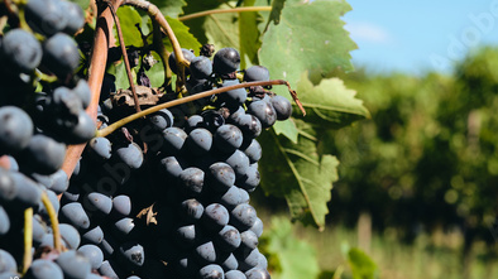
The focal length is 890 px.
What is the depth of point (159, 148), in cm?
39.1
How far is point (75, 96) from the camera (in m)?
0.327
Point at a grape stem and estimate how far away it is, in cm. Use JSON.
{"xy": [190, 100], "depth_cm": 37.5}
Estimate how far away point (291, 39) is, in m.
0.522
